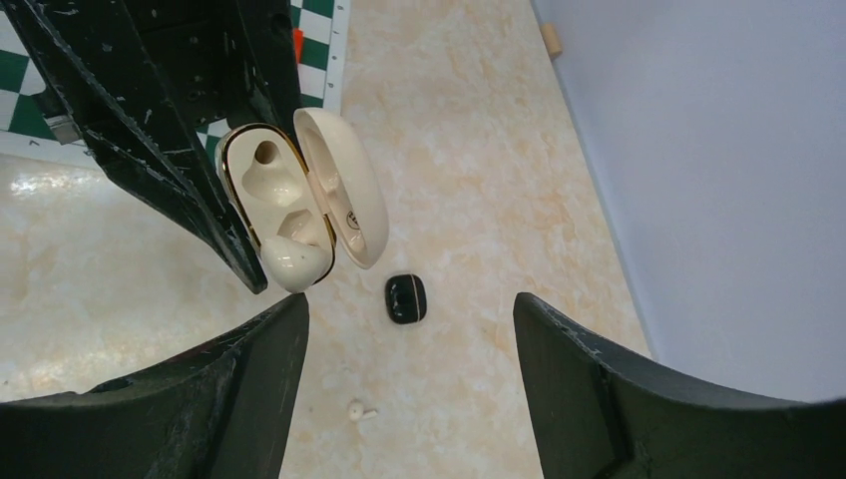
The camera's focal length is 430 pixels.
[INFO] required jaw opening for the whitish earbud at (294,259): 0.019 m
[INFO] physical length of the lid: 0.049 m
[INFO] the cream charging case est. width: 0.042 m
